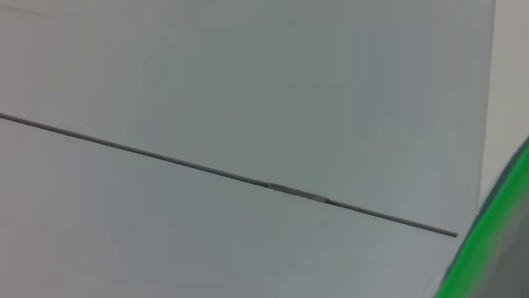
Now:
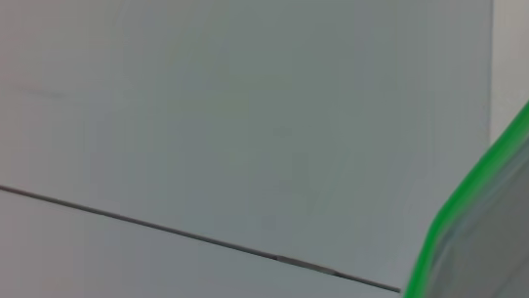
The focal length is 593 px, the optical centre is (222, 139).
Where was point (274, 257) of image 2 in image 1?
[265, 184]
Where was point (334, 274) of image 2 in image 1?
[325, 201]
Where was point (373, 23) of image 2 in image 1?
out of view
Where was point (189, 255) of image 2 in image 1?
[179, 182]
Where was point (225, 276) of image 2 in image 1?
[216, 202]
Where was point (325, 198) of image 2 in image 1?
[318, 126]
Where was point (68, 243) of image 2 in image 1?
[55, 169]
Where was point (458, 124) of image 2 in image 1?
[457, 51]
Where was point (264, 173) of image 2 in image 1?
[256, 100]
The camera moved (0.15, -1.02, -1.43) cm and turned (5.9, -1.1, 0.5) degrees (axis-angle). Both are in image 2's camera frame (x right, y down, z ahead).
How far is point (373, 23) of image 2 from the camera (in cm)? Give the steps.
In image 1: out of view, so can't triangulate
Depth by eye ≈ 53.2 cm
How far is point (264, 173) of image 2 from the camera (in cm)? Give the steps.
In image 1: (256, 100)
Lens distortion: small
Without the rotation = (256, 100) rotated by (-5.9, 1.1, -0.5) degrees = (267, 161)
Parallax in y = 161 - 173 = -12 px
Pixels from centre = 161 - 139 = 22 px
Depth = (focal length × move down - pixels from centre × move ahead) / parallax = (593 × (-1.02) - 22 × (-1.43)) / (-12) = (-604.86 - (-31.46)) / (-12) = -573.4 / (-12) = 47.8 cm
